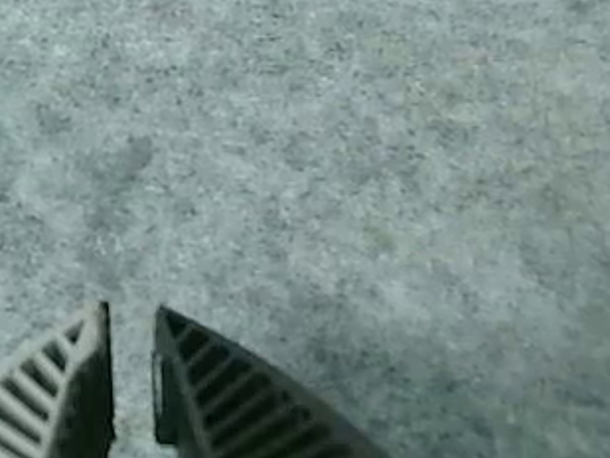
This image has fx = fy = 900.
the depth at pixel (336, 14)?
(a) 18.8 centimetres
(b) 12.6 centimetres
a
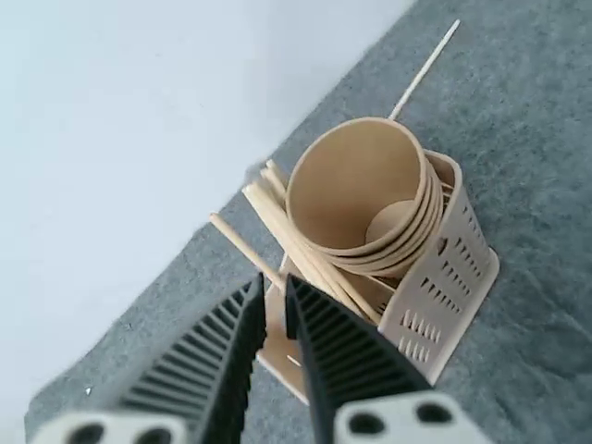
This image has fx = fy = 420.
the depth at pixel (24, 24)?
(a) 31.1 centimetres
(b) 20.6 centimetres
(c) 13.7 centimetres
(d) 46.8 centimetres
a
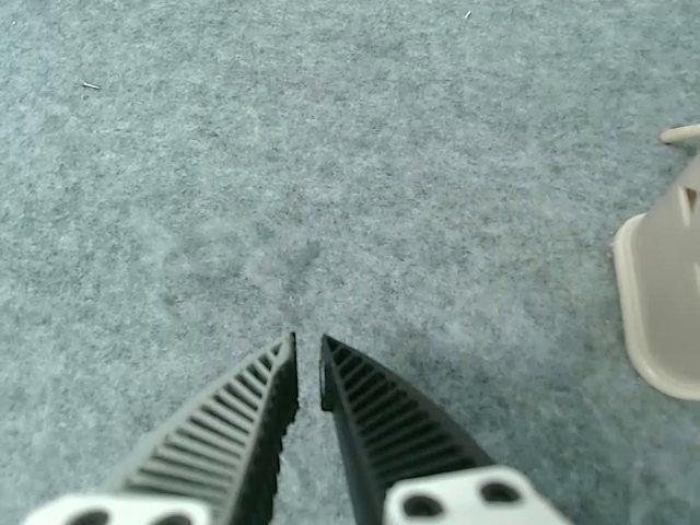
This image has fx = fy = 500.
the depth at pixel (640, 358)?
(a) 8.3 centimetres
(b) 4.6 centimetres
(c) 15.3 centimetres
(d) 28.1 centimetres
c
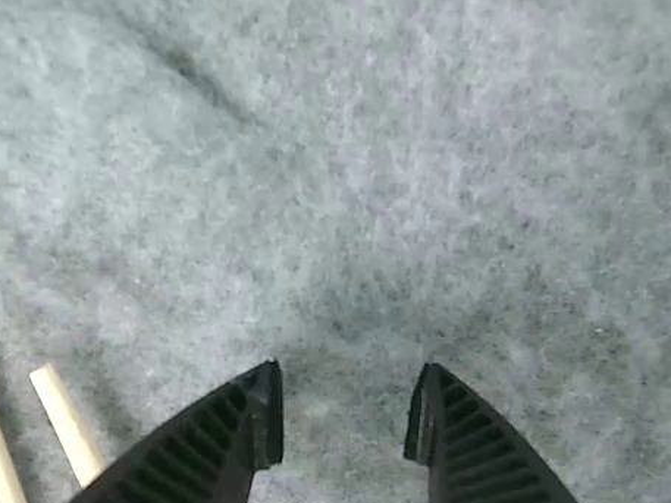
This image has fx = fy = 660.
the depth at pixel (570, 107)?
(a) 12.3 centimetres
(b) 21.8 centimetres
a
